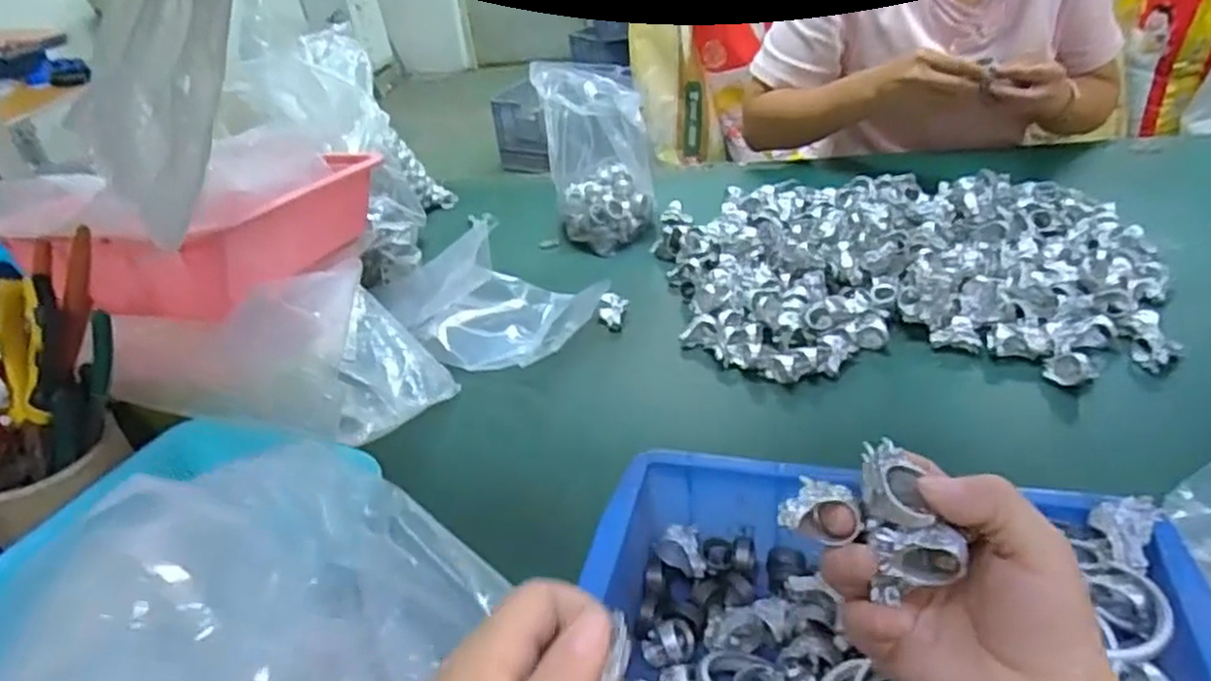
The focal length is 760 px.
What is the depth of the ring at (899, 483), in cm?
30.8
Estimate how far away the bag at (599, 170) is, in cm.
89.9
